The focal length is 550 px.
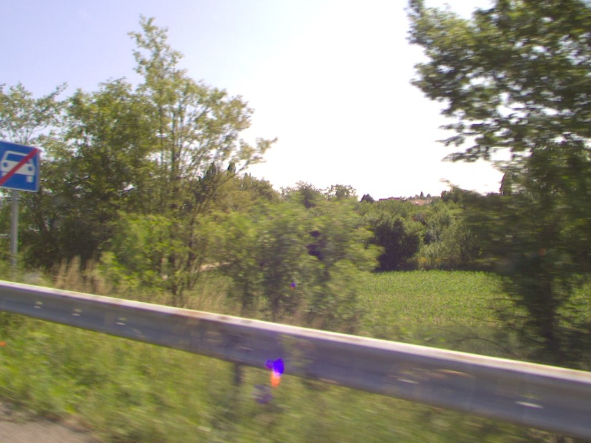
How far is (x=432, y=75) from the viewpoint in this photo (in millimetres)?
9134

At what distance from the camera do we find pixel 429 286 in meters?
40.4

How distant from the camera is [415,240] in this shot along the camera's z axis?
5317 centimetres

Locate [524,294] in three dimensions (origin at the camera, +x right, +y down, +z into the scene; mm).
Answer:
(2723, 829, 6561)

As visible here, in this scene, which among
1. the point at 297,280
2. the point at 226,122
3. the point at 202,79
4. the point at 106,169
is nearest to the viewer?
the point at 297,280

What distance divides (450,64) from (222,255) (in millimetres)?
4963

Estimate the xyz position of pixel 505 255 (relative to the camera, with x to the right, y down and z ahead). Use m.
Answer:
(2.84, 0.44, 7.45)

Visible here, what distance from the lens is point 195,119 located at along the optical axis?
12.9 m

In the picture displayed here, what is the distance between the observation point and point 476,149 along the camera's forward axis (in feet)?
30.6

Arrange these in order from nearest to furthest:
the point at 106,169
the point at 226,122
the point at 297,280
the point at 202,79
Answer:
the point at 297,280 < the point at 226,122 < the point at 106,169 < the point at 202,79

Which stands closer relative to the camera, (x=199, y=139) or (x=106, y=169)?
(x=106, y=169)

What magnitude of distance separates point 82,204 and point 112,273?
3.78m

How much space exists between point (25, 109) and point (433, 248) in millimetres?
42785

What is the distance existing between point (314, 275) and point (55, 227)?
8.99 metres

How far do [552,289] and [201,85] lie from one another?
29.8 feet

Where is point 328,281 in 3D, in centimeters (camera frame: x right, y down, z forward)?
(58, 98, 959)

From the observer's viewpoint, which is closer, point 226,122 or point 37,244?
point 226,122

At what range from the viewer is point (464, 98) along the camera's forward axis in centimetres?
786

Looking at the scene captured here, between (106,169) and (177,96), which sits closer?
(177,96)

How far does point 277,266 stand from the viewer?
30.2 feet

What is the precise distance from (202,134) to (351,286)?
26.3 ft

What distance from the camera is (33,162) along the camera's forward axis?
758 cm

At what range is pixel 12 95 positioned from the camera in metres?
14.3
